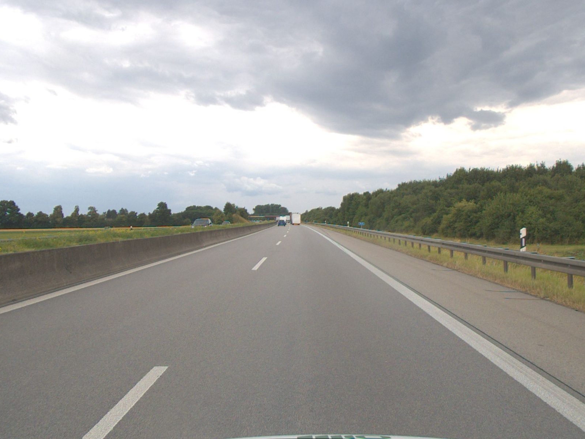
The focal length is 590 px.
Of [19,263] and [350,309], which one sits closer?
[350,309]

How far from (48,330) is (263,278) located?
772 cm

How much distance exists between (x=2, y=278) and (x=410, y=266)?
1239cm

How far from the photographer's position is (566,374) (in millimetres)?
5840

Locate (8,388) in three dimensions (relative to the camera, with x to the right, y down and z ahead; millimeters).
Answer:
(-2641, 1500, 5601)

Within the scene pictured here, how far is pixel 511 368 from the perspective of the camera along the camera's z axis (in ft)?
20.2

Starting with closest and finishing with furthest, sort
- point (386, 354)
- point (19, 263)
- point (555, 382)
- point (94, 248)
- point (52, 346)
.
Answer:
point (555, 382) → point (386, 354) → point (52, 346) → point (19, 263) → point (94, 248)

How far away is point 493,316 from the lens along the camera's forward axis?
9378 millimetres

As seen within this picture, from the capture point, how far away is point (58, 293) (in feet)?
41.7

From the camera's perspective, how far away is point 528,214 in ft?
223

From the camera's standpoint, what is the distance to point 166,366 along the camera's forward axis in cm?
633

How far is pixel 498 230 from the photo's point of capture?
238 feet

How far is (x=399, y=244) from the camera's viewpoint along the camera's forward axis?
3444 cm

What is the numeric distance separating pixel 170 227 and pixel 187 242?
10.1 feet

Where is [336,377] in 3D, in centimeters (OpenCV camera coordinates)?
(43, 148, 580)

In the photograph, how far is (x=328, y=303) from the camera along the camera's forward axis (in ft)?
36.0

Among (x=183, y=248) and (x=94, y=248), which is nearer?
(x=94, y=248)

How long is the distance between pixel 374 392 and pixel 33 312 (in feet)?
22.8

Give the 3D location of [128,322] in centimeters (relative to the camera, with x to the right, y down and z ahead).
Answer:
(-248, 148, 903)

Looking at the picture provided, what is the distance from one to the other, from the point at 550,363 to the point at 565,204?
237ft

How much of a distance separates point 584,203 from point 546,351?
68.3 meters

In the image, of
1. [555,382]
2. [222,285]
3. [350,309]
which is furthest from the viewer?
[222,285]

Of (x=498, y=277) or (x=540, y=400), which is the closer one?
(x=540, y=400)
